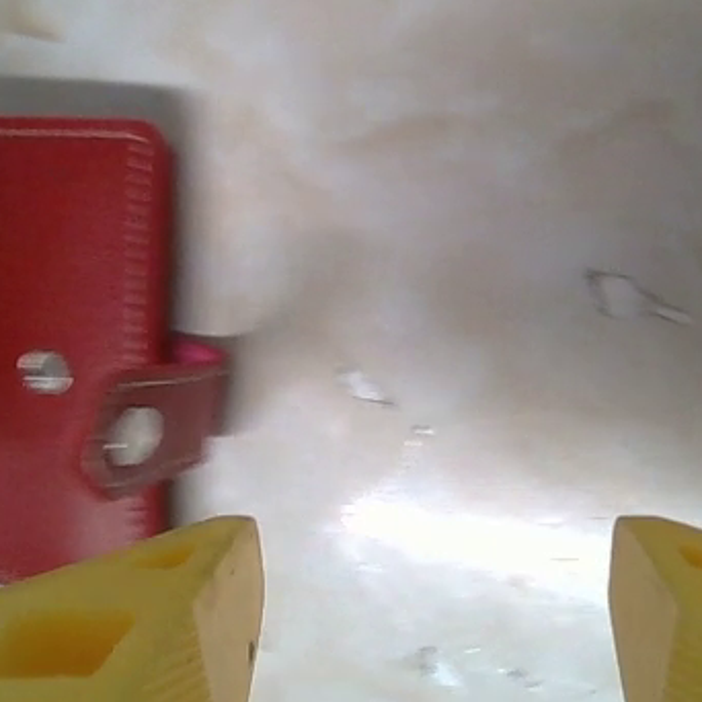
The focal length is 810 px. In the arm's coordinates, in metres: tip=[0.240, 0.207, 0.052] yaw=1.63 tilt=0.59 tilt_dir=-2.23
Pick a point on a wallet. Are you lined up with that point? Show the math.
Wallet: at (31, 345)
Going straight down, the gripper lands at: (560, 444)
Error right in the image ≈ -0.108 m
Error up in the image ≈ 0.011 m
Image right, in the arm's axes = (cos(yaw), sin(yaw)) = (cos(1.63), sin(1.63)) = (-0.059, 0.998)
Image up, in the arm's axes = (-sin(yaw), cos(yaw)) = (-0.998, -0.059)
Move = error right · image right + error up · image up = -0.108 · (-0.059, 0.998) + 0.011 · (-0.998, -0.059) = (-0.005, -0.108) m
Goal = tip + move = (0.240, 0.207) + (-0.005, -0.108) = (0.235, 0.099) m
Length of the move = √((-0.005)² + (-0.108)²) = 0.108 m
Lined up (within 0.02 m)? 0.108 ≥ 0.02, so no
